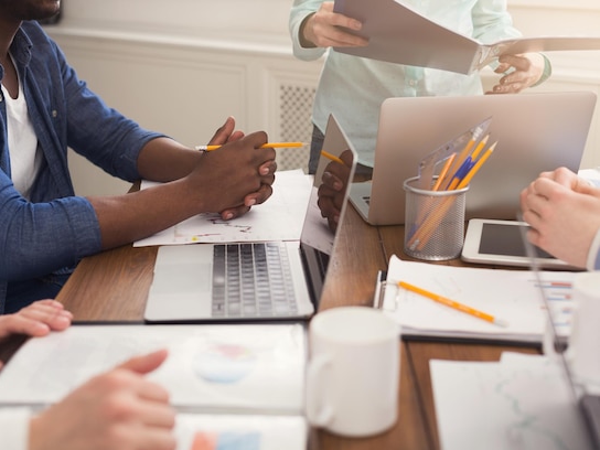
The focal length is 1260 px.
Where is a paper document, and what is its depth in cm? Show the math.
Location: (183, 373)
Opposite edges: (0, 373), (304, 364)
Size in the image = sqrt((304 - 0)^2 + (373 - 364)^2) = 304 px
Actual size: about 29.0 cm
Distance = focal length * actual size / size in the image = 1260 * 29.0 / 304 = 120.2 cm
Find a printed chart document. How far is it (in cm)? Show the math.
Location: (477, 296)
Opposite edges: (384, 296), (571, 307)
Size in the image = sqrt((571 - 384)^2 + (307 - 296)^2) = 187 px
Actual size: about 19.9 cm
Distance = focal length * actual size / size in the image = 1260 * 19.9 / 187 = 134.1 cm
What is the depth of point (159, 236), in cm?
156.3
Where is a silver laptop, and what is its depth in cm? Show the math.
Location: (507, 167)
Opposite edges: (353, 184), (591, 118)
Size in the image = sqrt((591 - 353)^2 + (184 - 118)^2) = 247 px
Actual size: about 30.1 cm
Distance = focal length * actual size / size in the image = 1260 * 30.1 / 247 = 153.5 cm
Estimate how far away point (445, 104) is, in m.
1.52
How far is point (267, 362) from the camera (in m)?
1.19
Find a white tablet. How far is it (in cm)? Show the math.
Location: (503, 245)
Opposite edges: (465, 235), (578, 268)
Size in the image = sqrt((578 - 465)^2 + (268 - 235)^2) = 118 px
Actual size: about 14.0 cm
Distance = focal length * actual size / size in the image = 1260 * 14.0 / 118 = 149.5 cm
